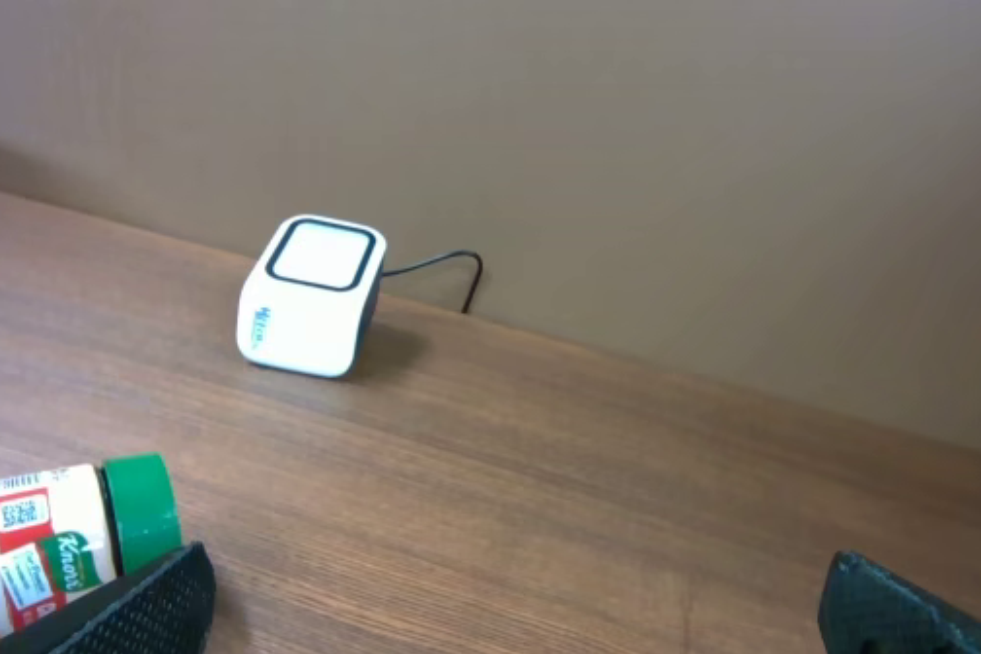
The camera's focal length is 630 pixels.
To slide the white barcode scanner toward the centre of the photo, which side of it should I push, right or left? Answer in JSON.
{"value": "left"}

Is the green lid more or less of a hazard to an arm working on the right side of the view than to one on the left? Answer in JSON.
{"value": "less"}

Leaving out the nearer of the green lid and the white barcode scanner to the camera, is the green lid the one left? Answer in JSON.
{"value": "no"}

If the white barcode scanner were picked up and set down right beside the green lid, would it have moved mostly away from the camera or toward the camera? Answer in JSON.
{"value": "toward the camera"}

